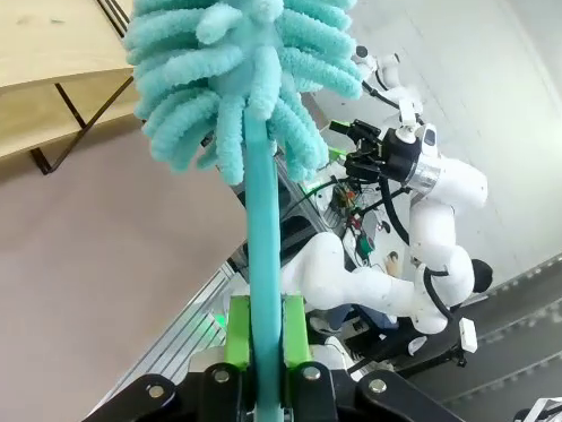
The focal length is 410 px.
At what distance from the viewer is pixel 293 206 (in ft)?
7.34

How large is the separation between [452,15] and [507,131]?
1.12 m

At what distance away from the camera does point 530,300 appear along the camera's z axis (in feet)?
10.74

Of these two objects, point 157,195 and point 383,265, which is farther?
point 383,265

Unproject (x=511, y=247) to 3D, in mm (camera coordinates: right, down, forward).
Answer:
(2265, 346, 3588)

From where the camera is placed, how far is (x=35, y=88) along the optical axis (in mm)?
625

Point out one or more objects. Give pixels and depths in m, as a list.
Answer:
- fluffy teal duster (238,40): 0.106 m
- shelves (0,51): 0.375 m

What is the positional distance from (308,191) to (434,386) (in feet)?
7.33

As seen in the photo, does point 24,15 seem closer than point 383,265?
Yes

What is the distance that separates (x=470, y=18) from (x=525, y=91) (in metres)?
0.78

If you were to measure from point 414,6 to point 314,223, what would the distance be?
7.189 ft

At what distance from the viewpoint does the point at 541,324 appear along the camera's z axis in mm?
2943

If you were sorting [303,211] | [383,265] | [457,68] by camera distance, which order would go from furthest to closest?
[457,68]
[383,265]
[303,211]

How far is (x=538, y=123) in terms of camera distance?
122.11 inches

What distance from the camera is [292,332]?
0.405 ft

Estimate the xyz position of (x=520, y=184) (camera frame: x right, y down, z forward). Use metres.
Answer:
(2.225, -0.244, 3.364)

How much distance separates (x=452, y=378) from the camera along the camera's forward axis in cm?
311.9

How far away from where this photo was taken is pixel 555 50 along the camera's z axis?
7.869 feet
